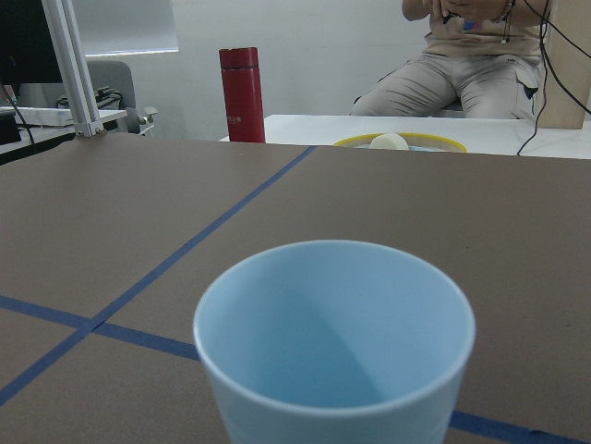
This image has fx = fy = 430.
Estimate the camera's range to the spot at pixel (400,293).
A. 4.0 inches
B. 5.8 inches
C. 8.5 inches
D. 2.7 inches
B
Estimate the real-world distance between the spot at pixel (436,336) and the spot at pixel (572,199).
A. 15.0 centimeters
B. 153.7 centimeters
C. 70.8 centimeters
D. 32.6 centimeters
D
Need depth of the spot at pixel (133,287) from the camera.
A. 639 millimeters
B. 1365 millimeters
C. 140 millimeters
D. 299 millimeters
D
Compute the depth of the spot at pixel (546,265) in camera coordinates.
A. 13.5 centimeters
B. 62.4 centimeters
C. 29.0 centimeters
C
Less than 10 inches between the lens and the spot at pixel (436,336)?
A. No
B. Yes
B
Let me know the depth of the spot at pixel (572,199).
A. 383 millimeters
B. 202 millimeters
A
